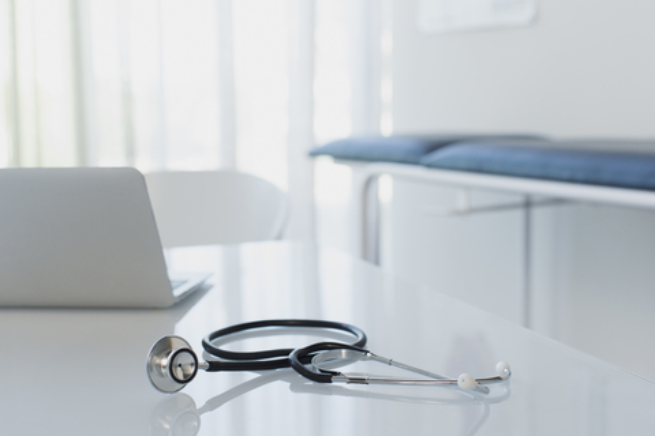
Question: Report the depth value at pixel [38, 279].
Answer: 1.029 metres

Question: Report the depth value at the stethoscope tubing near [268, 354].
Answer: 0.846 metres

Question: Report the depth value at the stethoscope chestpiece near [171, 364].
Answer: 0.772 metres

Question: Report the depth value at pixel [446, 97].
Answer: 2.926 metres

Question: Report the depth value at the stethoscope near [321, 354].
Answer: 0.853 metres

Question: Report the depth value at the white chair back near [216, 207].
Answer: 2.331 metres

